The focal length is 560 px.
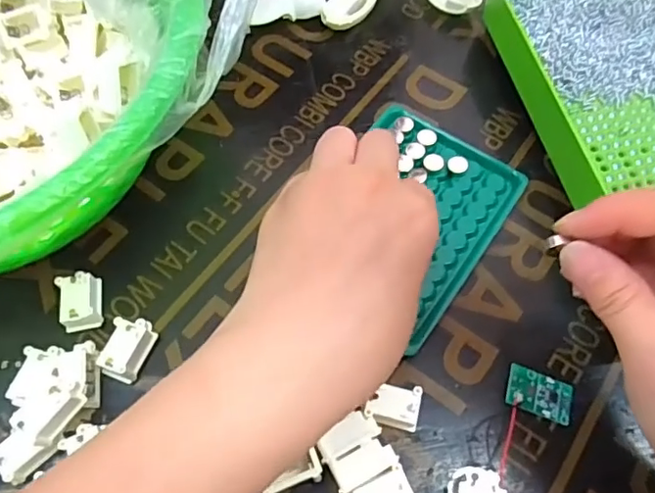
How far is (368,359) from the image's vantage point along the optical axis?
0.200m

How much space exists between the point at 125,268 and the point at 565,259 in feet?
0.711

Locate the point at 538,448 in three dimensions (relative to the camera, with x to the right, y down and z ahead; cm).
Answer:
(9.8, 9.4, 26.1)

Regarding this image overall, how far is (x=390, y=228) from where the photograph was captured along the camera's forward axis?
0.210 meters

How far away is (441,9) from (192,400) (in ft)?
1.030

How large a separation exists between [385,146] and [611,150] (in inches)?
6.40

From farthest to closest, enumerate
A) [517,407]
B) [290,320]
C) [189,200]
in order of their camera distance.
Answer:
[189,200] → [517,407] → [290,320]

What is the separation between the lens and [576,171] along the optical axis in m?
0.296

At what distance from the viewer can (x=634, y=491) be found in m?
0.252

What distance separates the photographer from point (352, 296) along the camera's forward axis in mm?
198

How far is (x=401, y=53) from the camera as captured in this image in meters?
0.371

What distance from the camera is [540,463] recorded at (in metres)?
0.258

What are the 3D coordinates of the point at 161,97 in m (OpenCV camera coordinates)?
(-0.068, -0.060, 0.226)

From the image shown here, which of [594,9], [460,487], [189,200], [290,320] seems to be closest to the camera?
[290,320]

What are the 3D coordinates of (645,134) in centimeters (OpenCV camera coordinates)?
(18.8, -6.6, 32.8)

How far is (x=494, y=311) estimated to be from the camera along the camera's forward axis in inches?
11.44

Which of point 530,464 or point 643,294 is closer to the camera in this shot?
point 643,294

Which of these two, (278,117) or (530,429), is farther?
(278,117)

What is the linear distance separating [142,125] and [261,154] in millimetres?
116

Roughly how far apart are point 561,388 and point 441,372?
58mm

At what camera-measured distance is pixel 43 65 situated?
0.985 feet

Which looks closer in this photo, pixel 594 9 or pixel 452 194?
pixel 452 194

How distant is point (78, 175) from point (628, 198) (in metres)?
0.197
